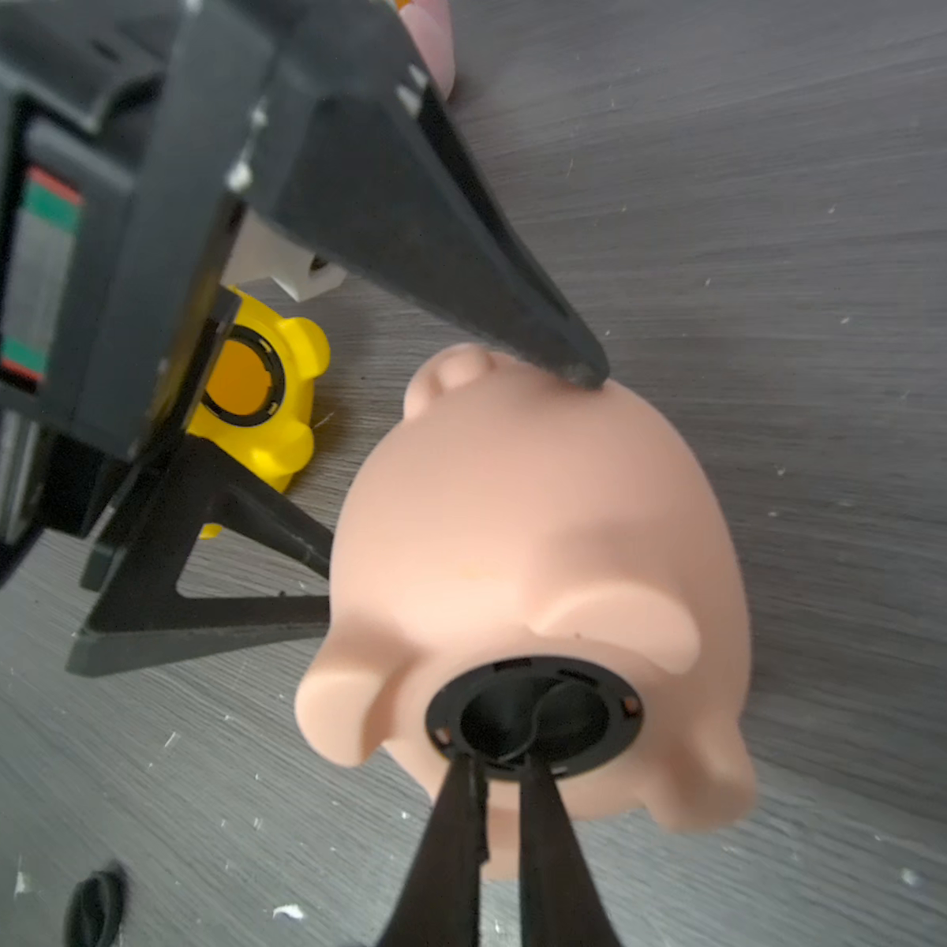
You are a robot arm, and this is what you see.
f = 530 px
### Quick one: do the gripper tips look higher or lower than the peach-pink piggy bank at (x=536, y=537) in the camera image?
lower

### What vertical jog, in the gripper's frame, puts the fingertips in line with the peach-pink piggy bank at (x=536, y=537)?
up: 38 millimeters

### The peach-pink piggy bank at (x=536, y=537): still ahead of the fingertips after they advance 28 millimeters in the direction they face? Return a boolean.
false

